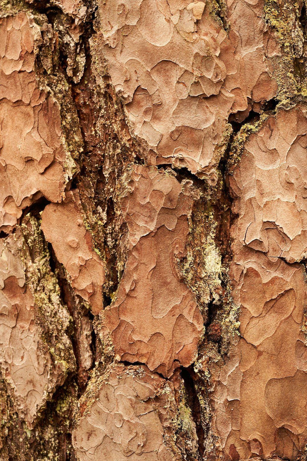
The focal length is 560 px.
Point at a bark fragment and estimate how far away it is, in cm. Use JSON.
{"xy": [154, 276], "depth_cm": 34.2}
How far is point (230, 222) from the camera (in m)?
0.35
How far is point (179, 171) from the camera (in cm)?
34.4
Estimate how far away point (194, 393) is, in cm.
35.5
